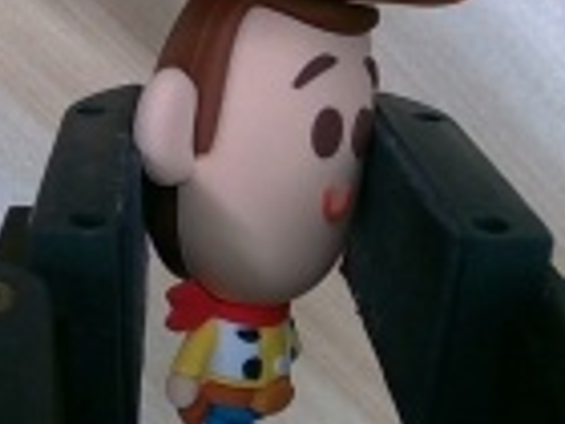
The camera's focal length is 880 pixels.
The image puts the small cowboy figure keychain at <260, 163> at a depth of 9.2 cm.
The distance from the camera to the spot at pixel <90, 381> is 7.8 cm.
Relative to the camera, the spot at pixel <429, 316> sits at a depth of 8.2 cm.
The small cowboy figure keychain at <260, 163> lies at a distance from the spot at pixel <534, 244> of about 2.8 cm.
